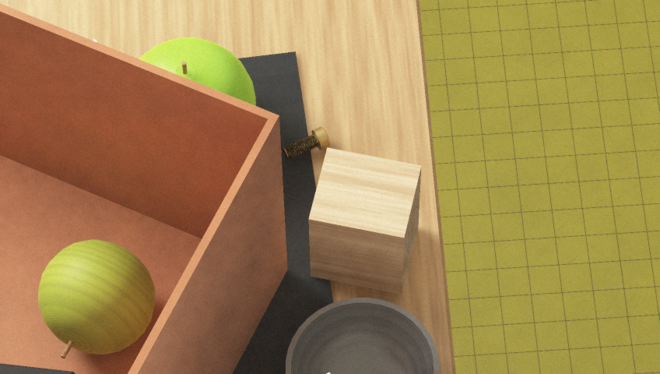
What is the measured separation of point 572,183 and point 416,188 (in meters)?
1.094

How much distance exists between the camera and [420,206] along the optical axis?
140.3 centimetres

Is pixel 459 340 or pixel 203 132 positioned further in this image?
pixel 459 340

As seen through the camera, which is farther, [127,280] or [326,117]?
[326,117]

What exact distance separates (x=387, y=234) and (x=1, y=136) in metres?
0.234

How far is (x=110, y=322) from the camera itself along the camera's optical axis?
1310mm

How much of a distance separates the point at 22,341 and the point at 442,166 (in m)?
1.098

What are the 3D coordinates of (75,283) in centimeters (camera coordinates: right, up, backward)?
(-13.4, -5.1, -130.8)

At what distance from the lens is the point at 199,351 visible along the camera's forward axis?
1.264 m

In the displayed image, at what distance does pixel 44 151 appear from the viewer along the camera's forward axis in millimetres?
1384

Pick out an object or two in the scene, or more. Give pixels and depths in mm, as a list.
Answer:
- bolt [307,143]: 1410 mm

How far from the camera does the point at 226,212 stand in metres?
1.209

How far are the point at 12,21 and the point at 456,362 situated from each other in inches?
43.87

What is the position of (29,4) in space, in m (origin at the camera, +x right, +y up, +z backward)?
(-0.178, 0.108, -1.470)

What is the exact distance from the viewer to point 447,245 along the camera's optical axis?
7.796 feet

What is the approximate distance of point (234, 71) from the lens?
137.5 cm

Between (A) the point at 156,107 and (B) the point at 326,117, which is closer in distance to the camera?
(A) the point at 156,107

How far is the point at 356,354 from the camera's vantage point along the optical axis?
1.353 metres
